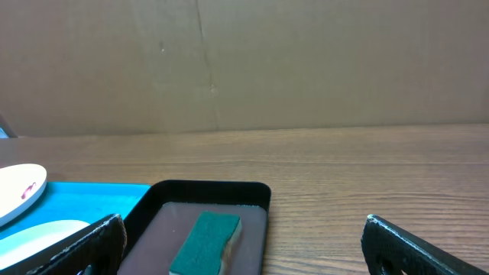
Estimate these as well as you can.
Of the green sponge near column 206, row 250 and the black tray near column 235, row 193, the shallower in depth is the green sponge.
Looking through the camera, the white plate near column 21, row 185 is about forty-eight centimetres away.
